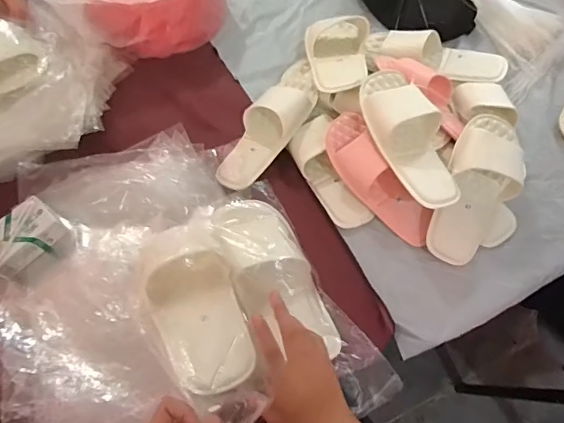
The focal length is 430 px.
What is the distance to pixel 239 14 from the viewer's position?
0.893 meters

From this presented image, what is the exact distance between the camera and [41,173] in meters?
0.681

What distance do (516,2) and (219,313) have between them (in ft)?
2.618

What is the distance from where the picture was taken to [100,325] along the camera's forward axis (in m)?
0.576

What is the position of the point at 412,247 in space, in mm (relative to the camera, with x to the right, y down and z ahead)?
(192, 52, 622)

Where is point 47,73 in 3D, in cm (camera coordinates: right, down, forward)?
(-40.8, -24.0, 76.9)

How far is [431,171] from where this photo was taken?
0.606 meters

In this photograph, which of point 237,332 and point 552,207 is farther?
point 552,207

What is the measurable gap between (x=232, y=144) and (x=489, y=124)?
1.342 feet

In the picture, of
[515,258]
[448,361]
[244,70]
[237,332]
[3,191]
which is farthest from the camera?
[448,361]

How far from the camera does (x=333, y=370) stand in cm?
46.7

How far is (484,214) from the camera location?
24.25 inches

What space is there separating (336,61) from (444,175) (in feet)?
0.912

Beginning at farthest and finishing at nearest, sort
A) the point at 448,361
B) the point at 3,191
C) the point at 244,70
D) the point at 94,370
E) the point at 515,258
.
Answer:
the point at 448,361 > the point at 244,70 > the point at 3,191 > the point at 515,258 > the point at 94,370

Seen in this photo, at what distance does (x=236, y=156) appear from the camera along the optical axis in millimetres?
715

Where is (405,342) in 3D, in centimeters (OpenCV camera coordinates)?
(17.0, 17.9, 58.4)

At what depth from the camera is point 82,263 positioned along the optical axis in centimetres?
63.4

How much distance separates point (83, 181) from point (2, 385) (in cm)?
29.1

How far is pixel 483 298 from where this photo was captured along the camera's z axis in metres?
0.590

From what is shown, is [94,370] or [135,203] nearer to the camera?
[94,370]

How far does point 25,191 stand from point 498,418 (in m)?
1.109

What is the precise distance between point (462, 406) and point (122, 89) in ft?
3.421

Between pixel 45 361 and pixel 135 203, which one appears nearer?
pixel 45 361
